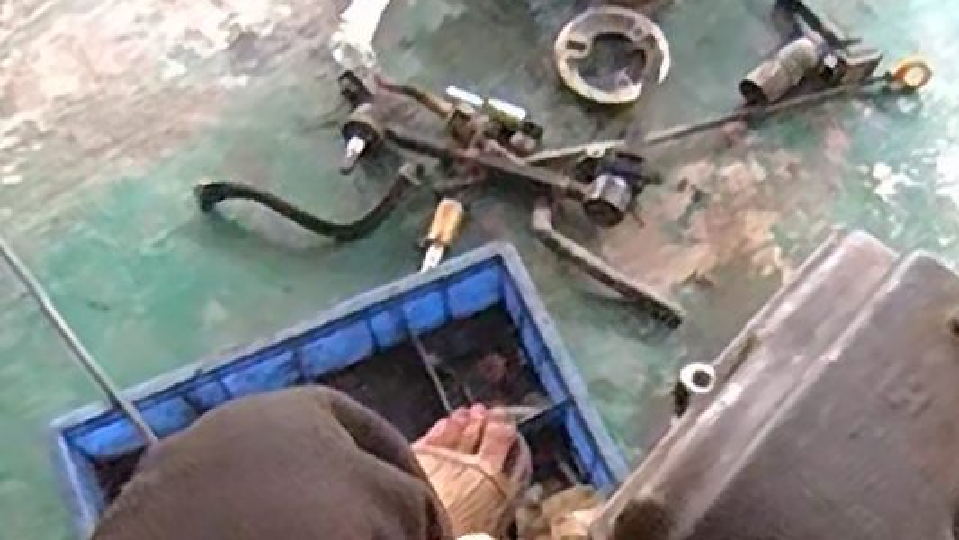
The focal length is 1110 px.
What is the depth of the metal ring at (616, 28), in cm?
115.8
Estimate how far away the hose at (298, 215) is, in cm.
108.7
